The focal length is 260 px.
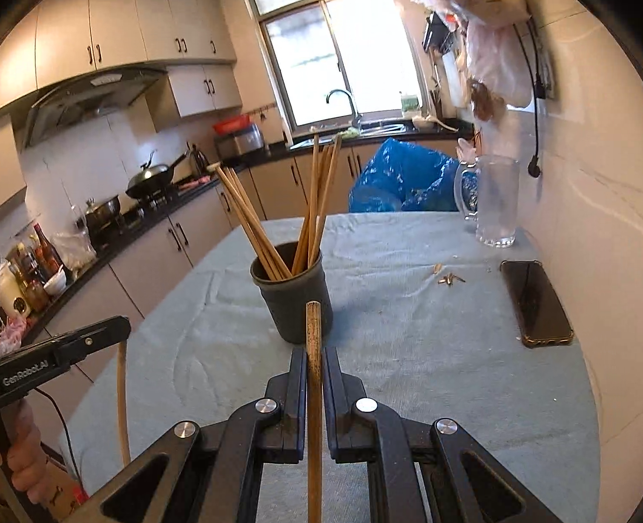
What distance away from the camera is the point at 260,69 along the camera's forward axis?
1702mm

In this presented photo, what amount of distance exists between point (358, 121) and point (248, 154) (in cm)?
79.7

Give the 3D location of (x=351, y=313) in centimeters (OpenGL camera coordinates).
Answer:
(3.9, -6.9, -33.8)

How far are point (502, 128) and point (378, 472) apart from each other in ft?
3.421

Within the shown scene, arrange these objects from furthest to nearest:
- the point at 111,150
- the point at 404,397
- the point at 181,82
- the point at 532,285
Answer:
the point at 181,82 → the point at 111,150 → the point at 532,285 → the point at 404,397

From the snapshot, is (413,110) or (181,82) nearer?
(181,82)

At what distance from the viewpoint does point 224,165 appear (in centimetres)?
168.5

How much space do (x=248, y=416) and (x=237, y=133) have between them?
5.867ft

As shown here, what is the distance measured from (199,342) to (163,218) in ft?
3.232

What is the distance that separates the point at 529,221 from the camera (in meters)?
0.573

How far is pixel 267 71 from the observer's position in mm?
1704

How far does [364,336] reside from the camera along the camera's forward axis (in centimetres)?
30.1

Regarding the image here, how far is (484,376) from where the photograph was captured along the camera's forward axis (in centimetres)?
21.2

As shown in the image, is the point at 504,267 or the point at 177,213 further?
the point at 177,213

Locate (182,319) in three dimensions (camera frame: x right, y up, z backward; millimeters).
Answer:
(-243, -97, -401)

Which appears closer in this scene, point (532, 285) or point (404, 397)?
point (404, 397)

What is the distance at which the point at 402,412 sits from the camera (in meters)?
0.207

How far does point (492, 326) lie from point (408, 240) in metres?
0.239

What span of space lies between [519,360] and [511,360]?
0.011m

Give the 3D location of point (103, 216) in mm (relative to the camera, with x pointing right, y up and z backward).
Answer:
(-1015, 241, -899)

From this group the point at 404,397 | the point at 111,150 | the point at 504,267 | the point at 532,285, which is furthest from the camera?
the point at 111,150

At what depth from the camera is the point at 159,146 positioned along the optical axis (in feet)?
4.962

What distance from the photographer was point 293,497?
15.2 cm
